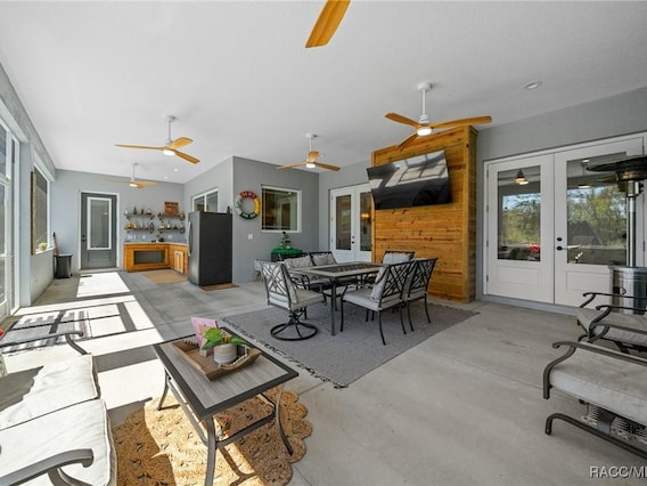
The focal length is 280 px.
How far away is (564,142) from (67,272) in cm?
1043

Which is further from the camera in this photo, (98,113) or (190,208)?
(190,208)

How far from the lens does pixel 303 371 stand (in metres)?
2.37

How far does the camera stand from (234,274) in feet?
20.8

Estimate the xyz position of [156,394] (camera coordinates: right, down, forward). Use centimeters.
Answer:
(-124, 111, 197)

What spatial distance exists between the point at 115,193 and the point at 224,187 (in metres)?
4.33

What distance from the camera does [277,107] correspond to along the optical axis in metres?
3.97

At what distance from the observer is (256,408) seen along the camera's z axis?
183 cm

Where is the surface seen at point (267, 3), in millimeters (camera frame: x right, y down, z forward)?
(-462, -1916, 2193)

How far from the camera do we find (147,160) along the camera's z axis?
661 cm

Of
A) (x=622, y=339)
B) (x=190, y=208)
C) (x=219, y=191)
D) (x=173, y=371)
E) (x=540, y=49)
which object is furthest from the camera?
(x=190, y=208)

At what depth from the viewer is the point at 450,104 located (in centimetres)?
395

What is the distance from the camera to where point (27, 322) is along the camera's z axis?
133 inches

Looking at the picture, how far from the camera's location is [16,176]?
387 cm

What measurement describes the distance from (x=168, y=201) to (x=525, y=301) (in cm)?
1004

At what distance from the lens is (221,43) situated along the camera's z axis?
2.62 m

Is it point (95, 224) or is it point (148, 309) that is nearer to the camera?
point (148, 309)

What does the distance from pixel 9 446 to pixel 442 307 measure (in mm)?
4642

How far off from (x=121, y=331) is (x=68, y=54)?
119 inches

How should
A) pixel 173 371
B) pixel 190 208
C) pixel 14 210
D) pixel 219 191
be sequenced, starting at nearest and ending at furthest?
pixel 173 371 < pixel 14 210 < pixel 219 191 < pixel 190 208

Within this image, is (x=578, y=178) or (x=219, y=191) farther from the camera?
(x=219, y=191)

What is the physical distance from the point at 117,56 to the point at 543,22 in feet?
13.2

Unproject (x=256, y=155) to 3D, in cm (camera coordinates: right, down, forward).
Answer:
(-156, -201, 629)
